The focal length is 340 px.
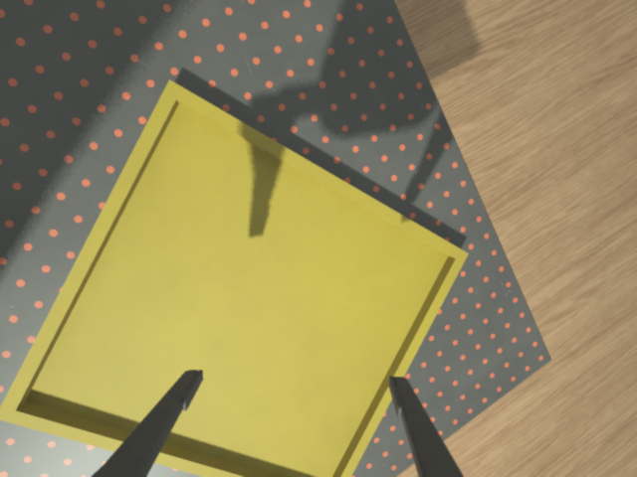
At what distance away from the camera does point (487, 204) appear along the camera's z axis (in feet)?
3.790

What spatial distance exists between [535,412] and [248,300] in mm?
1552

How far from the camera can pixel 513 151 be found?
3.780 ft

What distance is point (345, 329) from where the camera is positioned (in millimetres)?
244

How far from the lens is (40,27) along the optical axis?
0.184 meters

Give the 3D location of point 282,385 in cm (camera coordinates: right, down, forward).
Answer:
(-2.6, 10.3, 23.9)

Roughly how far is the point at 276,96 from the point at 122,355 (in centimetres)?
18.9

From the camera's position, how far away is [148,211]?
0.673 ft

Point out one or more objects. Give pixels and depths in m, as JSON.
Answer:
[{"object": "tray", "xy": [234, 305], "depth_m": 0.224}]

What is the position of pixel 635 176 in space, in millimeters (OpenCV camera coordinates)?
(1199, -235, 1285)

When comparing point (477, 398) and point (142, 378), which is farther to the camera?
point (477, 398)

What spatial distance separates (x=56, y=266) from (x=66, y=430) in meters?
0.098

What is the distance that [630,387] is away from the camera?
142.2cm

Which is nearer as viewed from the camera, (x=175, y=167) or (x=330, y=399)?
(x=175, y=167)

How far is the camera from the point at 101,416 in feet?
0.702

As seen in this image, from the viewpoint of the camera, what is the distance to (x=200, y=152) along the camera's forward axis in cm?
20.8

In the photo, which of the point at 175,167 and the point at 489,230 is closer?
the point at 175,167

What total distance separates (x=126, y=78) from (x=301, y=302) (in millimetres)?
173
